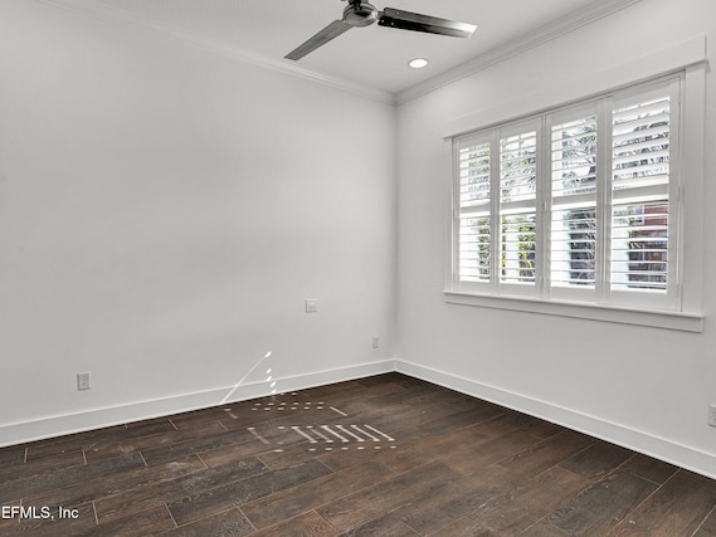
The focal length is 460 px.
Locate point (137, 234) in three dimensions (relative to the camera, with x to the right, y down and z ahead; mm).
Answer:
(-1595, -246, 3262)

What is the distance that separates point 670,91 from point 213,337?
3.51 metres

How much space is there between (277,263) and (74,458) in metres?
2.01

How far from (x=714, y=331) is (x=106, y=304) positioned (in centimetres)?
377

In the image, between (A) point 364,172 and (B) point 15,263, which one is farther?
(A) point 364,172

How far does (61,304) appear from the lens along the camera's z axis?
9.78 ft

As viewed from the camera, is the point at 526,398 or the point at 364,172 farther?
the point at 364,172

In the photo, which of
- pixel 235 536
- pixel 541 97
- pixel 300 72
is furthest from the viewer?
pixel 300 72

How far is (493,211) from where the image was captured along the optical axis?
3.81m

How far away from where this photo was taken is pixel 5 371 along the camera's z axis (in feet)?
9.20

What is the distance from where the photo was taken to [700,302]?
265 cm

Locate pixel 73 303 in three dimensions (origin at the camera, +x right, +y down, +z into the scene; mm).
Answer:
(-1919, 237, 3026)

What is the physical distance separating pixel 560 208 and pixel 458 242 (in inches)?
40.1

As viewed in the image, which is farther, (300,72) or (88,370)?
(300,72)

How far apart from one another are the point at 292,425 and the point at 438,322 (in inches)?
68.2

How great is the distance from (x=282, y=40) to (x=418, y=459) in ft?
10.3

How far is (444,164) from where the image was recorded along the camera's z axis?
13.9 ft

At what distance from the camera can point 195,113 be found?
349cm

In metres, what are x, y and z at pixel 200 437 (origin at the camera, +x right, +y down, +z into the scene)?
(-1.06, 1.13, 3.04)

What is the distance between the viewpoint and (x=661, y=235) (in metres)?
2.81

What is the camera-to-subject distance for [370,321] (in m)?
4.64

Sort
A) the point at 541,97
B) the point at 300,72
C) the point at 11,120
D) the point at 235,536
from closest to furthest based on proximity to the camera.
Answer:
the point at 235,536
the point at 11,120
the point at 541,97
the point at 300,72

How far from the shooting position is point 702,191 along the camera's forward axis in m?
2.63
